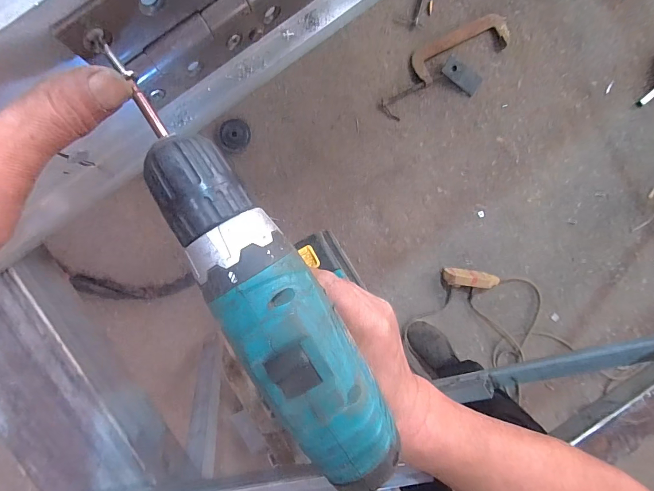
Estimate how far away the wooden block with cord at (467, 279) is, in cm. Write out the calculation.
Edge pixels: (441, 275), (499, 283)
Real size ≈ 18.1 cm
Size in pixels = √((499 − 441)² + (283 − 275)²) = 59 px
Focal length ≈ 350 px
Distance = focal length × real size / size in pixels = 350 × 18.1 / 59 = 107.4 cm
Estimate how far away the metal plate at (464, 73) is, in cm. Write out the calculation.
Edge pixels: (445, 63), (478, 88)
Real size ≈ 12.8 cm
Size in pixels = √((478 − 445)² + (88 − 63)²) = 41 px
Distance = focal length × real size / size in pixels = 350 × 12.8 / 41 = 109.3 cm
